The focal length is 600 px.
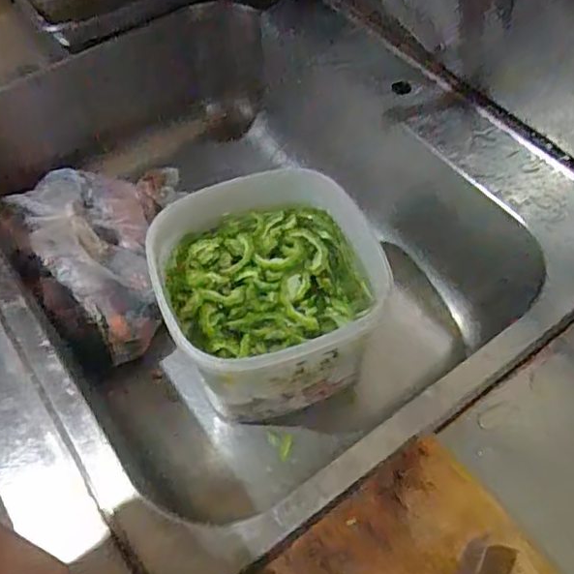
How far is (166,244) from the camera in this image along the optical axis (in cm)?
64.6

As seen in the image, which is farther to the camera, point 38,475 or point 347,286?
point 347,286

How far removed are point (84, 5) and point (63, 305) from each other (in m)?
0.350

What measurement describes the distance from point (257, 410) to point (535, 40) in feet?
1.560

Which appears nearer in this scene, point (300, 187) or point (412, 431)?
point (412, 431)

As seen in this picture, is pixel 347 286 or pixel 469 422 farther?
pixel 347 286

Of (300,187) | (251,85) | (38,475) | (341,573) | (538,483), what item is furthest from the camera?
(251,85)

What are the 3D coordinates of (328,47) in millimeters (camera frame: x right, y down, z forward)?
(54, -313, 785)

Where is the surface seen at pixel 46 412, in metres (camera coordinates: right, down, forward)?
(-0.200, 0.105, 0.491)

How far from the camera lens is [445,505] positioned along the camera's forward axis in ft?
1.393

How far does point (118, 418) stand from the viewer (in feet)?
2.250

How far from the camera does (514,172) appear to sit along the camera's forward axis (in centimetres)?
61.3

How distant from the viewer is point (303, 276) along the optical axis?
2.039ft

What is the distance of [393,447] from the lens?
1.543 ft

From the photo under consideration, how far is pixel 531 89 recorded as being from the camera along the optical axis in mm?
628

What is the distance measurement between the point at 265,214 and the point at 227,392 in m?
0.204

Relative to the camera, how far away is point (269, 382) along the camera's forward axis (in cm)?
57.4

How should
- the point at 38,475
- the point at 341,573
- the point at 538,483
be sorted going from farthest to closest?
1. the point at 538,483
2. the point at 38,475
3. the point at 341,573

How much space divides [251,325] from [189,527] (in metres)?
0.214

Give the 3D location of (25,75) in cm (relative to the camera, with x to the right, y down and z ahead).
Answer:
(-33.3, -27.0, 75.2)

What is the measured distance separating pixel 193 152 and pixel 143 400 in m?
0.380

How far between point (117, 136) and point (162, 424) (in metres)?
0.417

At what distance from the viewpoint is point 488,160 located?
0.621 meters
